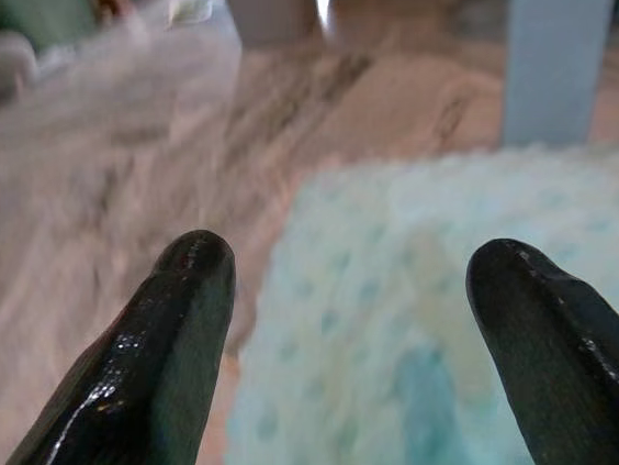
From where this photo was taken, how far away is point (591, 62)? 241 mm
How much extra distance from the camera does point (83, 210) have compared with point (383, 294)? 781 mm
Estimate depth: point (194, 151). 1038 mm
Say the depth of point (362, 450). 151 mm
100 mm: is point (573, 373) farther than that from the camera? Nope
